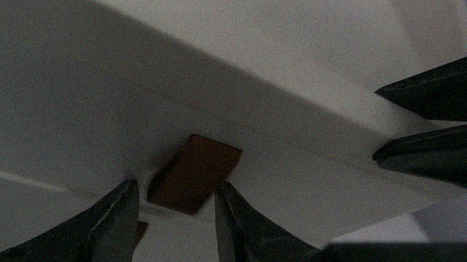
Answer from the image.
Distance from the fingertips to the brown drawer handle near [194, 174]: 2.3 centimeters.
